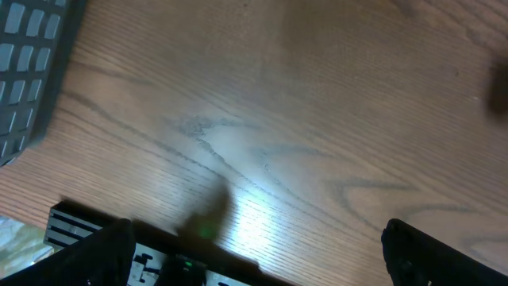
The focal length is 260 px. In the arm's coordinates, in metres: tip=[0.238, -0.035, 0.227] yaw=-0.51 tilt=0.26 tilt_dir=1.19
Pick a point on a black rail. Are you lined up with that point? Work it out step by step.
Black rail: pixel (75, 225)
Spot straight below the gripper: (261, 133)
Error right in the picture ≈ -0.255 m
Error up in the picture ≈ -0.132 m
Picture right, in the arm's axes = (cos(yaw), sin(yaw)) = (cos(-0.51), sin(-0.51)) = (0.873, -0.488)
Picture up, in the arm's axes = (-sin(yaw), cos(yaw)) = (0.488, 0.873)
Move = error right * picture right + error up * picture up = -0.255 * (0.873, -0.488) + (-0.132) * (0.488, 0.873) = (-0.287, 0.009) m
Target = tip + move = (0.238, -0.035) + (-0.287, 0.009) = (-0.049, -0.026) m
Distance to move = sqrt((-0.287)^2 + 0.009^2) = 0.287 m
Lined up (within 0.02 m)? 0.287 >= 0.02, so no
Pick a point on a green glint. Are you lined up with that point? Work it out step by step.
Green glint: pixel (202, 230)
Spot straight below the gripper: (261, 133)
Error right in the picture ≈ -0.083 m
Error up in the picture ≈ -0.145 m
Picture right, in the arm's axes = (cos(yaw), sin(yaw)) = (cos(-0.51), sin(-0.51)) = (0.873, -0.488)
Picture up, in the arm's axes = (-sin(yaw), cos(yaw)) = (0.488, 0.873)
Move = error right * picture right + error up * picture up = -0.083 * (0.873, -0.488) + (-0.145) * (0.488, 0.873) = (-0.143, -0.086) m
Target = tip + move = (0.238, -0.035) + (-0.143, -0.086) = (0.095, -0.121) m
Distance to move = sqrt((-0.143)^2 + (-0.086)^2) = 0.167 m
Lined up (within 0.02 m)? 0.167 >= 0.02, so no
